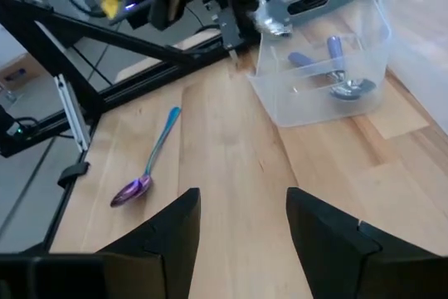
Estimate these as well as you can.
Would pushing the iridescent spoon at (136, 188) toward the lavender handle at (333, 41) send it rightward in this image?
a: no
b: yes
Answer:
b: yes
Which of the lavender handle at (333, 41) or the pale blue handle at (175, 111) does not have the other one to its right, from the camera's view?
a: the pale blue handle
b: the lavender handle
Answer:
b: the lavender handle
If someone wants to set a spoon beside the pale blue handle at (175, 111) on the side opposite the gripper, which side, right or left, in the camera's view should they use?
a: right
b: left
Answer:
b: left
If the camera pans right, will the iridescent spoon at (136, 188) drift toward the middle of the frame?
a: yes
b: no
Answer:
b: no
